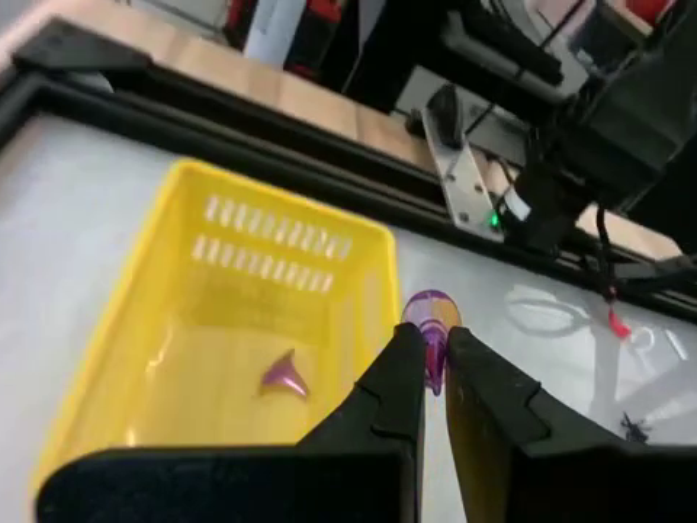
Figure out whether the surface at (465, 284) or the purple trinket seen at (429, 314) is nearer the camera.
purple trinket seen at (429, 314)

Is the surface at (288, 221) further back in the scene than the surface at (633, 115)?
No.

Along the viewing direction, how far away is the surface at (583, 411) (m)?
0.306

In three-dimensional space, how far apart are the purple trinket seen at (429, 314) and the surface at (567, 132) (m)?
0.272

